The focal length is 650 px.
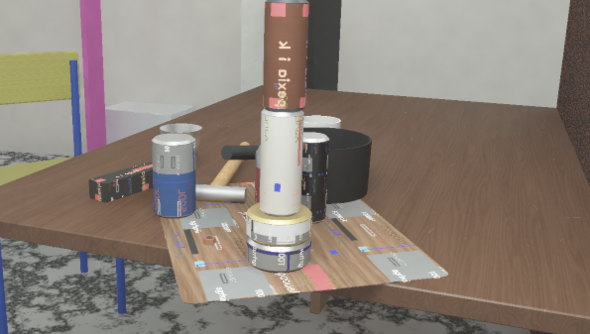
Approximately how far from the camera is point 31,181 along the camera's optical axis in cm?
115.9

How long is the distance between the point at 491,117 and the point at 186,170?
1.158m

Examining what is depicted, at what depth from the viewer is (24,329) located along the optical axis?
2.097 m

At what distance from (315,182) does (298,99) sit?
0.724ft

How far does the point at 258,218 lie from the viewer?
81.5 cm

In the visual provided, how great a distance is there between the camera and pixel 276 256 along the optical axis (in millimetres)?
814

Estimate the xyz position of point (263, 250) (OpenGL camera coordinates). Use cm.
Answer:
(-4.0, -10.4, -81.7)

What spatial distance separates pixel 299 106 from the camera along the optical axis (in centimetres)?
78.5

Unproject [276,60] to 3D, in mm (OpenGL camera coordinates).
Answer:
(-22, 126, -763)

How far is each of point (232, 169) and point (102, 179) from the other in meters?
0.239

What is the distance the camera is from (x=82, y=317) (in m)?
2.182

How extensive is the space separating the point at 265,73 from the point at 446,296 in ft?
1.136

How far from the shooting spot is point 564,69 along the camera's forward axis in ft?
6.314

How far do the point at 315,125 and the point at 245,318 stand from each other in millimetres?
1158

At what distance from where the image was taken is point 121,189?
42.73 inches

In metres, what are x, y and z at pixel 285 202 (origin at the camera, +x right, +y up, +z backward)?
(-0.012, -0.044, -0.810)

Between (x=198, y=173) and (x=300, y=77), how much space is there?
1.688ft

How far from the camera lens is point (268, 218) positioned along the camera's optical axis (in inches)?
31.98
